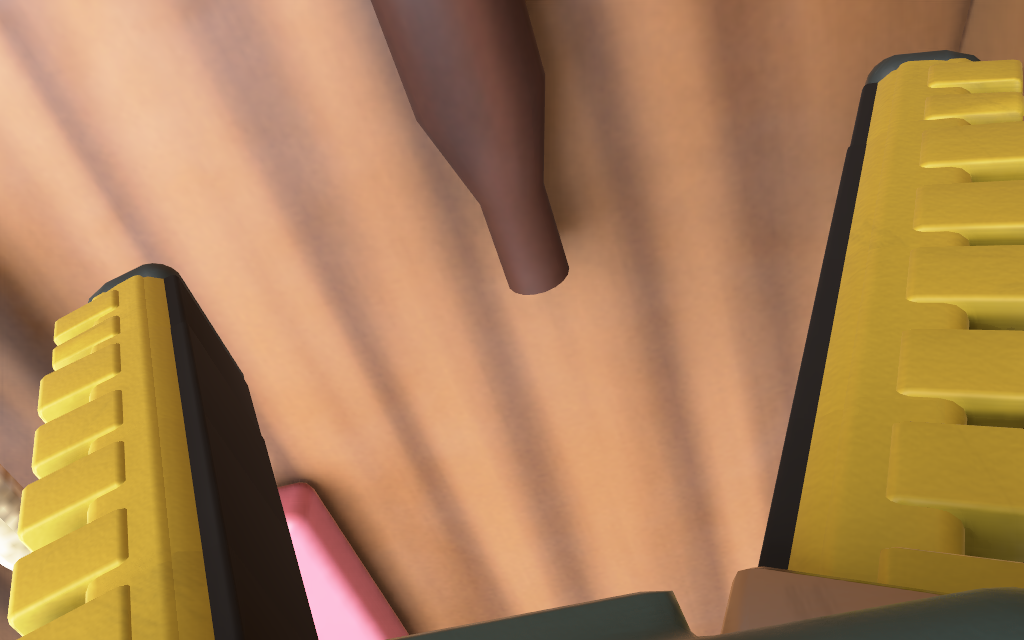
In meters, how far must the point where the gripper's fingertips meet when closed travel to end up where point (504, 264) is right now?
0.07

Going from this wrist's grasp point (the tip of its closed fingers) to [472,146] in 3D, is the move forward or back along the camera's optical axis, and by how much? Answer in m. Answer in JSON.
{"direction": "forward", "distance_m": 0.043}

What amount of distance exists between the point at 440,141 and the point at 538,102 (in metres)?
0.02

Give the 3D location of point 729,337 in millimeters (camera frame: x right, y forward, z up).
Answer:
(63, 250, -5)

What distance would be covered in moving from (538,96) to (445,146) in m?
0.02

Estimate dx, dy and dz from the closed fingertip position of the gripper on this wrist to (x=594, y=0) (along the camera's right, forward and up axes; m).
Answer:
(0.017, 0.053, 0.059)

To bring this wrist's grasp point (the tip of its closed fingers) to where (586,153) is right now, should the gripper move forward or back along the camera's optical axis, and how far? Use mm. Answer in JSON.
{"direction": "forward", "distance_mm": 75}

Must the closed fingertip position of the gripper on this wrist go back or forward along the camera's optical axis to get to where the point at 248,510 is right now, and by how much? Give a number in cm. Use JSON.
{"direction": "back", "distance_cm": 3.7}

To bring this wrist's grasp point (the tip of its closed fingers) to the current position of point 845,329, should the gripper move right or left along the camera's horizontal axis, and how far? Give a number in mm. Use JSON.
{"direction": "right", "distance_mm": 30}

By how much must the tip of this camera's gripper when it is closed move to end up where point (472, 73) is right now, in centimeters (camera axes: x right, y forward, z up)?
(-0.9, 3.2, 3.7)

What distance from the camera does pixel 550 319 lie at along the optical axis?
0.807 feet

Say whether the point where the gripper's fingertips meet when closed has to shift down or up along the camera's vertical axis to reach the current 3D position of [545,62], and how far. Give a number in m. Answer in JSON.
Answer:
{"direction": "up", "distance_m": 0.047}

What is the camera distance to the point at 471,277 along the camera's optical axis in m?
0.24

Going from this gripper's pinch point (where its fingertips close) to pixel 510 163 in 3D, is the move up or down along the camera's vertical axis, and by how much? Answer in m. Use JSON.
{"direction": "up", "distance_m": 0.022}

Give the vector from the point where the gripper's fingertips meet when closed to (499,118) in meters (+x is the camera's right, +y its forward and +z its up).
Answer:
(-0.004, 0.039, 0.029)

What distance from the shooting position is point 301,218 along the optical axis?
8.88 inches

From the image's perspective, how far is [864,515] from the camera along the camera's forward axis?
6.5 centimetres

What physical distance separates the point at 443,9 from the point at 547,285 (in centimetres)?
7.3

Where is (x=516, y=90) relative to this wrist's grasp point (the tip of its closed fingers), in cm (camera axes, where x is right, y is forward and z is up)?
(0.0, 3.7, 3.5)

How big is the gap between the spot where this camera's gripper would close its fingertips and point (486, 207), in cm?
6.3
